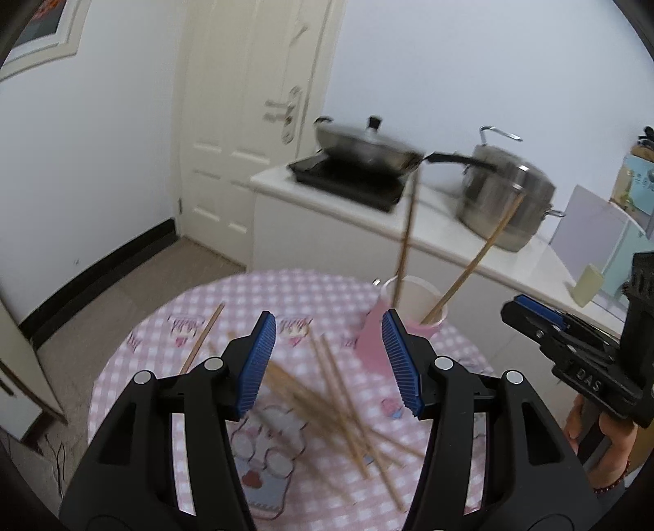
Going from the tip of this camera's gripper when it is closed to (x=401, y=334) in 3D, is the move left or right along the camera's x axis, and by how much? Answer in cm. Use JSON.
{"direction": "right", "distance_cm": 2.9}

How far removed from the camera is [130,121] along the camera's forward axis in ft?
2.96

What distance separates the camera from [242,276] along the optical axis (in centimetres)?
40.0

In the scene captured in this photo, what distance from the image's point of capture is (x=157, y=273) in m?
1.24

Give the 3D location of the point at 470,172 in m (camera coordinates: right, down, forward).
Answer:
(0.384, -0.216, 0.588)

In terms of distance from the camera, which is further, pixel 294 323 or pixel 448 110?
pixel 448 110

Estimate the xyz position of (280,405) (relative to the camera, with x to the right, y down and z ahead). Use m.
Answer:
(-0.054, 0.171, 0.240)

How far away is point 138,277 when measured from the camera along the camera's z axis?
1172 mm

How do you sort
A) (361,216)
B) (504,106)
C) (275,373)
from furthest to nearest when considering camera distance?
(504,106)
(361,216)
(275,373)

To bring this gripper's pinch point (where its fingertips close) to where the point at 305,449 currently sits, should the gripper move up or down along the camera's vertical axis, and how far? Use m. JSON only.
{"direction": "down", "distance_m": 0.168}

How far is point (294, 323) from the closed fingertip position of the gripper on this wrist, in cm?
22.8

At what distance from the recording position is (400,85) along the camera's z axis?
0.75 meters

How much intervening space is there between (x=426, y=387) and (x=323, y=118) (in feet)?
2.80

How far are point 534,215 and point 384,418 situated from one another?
1.956 ft

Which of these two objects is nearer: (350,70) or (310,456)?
(310,456)

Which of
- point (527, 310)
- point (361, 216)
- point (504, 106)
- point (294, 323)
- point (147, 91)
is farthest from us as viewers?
point (147, 91)

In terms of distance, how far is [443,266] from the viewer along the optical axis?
500mm

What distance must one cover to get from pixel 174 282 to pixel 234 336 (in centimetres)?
119.4

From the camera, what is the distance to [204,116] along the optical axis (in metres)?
1.09

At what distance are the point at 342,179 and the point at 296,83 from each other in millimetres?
620

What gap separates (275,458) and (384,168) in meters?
0.61

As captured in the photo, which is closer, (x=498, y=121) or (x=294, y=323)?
(x=294, y=323)

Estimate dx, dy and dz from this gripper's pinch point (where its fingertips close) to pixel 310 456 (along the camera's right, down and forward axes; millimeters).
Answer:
(-19, 174, 65)

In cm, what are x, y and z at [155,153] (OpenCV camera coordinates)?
(-104.9, -59.5, 117.4)

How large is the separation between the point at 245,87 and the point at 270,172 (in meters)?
0.66

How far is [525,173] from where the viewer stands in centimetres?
45.1

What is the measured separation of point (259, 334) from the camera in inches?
3.83
